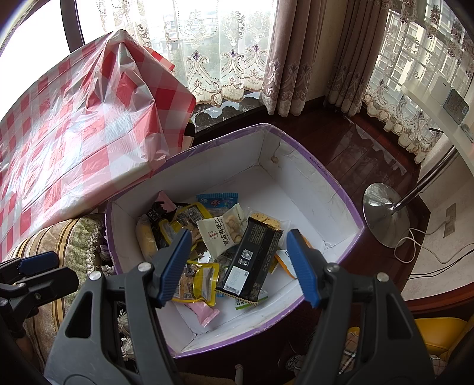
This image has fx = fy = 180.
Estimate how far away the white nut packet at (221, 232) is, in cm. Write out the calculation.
Actual size ≈ 7.8 cm
Edge pixels: (203, 241), (247, 221)
Size in the image = √((247 - 203)² + (241 - 221)²) = 48 px
Distance from the camera = focal length · actual size / size in the image = 180 · 7.8 / 48 = 29.2 cm
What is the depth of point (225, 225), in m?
0.27
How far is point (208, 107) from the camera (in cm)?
110.4
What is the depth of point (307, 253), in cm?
8.8
